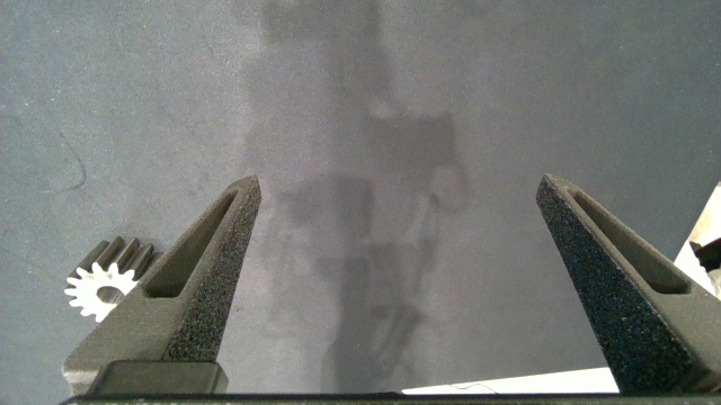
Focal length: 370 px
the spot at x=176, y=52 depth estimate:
20 cm.
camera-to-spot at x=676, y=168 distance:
28 cm.
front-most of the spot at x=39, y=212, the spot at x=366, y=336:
The spot at x=39, y=212.
